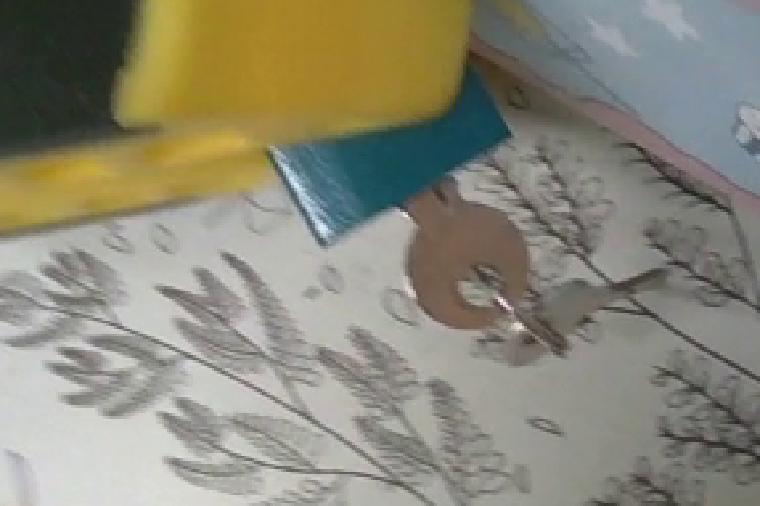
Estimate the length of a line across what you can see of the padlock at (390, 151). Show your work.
Actual span: about 2.5 cm
Edge pixels: (291, 202), (494, 100)
Span in the image = sqrt((494 - 291)^2 + (202 - 100)^2) = 227 px
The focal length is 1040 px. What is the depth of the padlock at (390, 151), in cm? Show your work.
Depth = focal length * actual span / span in the image = 1040 * 2.5 / 227 = 11.5 cm
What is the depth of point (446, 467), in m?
0.150
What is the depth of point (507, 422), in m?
0.148
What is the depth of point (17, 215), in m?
0.114
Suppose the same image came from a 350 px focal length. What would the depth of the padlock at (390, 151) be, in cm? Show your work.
Depth = focal length * actual span / span in the image = 350 * 2.5 / 227 = 3.9 cm
